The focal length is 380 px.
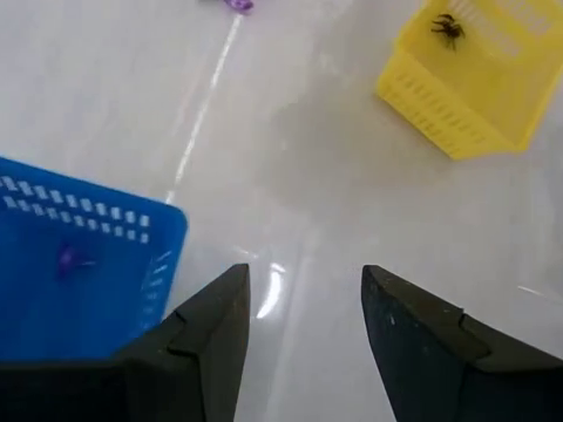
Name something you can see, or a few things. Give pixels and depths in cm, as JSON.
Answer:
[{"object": "black spider", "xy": [446, 27], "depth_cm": 33.3}, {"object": "blue basket", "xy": [24, 270], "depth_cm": 19.9}]

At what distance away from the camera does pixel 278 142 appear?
26.5 cm

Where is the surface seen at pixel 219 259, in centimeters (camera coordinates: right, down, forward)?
(-3.8, 3.0, 23.3)

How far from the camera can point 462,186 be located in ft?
0.985

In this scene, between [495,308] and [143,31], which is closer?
[143,31]

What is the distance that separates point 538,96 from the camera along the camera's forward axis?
27.6cm

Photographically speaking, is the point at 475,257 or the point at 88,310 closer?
the point at 88,310

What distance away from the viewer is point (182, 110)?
25.1cm

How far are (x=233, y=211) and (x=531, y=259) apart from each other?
23.9 cm

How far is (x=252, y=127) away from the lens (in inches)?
10.34

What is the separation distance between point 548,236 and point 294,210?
0.218 m

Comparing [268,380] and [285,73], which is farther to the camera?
[285,73]

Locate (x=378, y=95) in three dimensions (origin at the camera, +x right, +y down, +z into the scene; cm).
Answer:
(7.5, -9.0, 29.9)

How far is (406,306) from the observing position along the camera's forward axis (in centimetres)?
7.8

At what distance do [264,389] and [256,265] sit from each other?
0.073m

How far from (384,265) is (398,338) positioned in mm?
188

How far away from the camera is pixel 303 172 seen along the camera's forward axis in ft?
0.867

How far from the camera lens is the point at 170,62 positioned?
0.258 meters
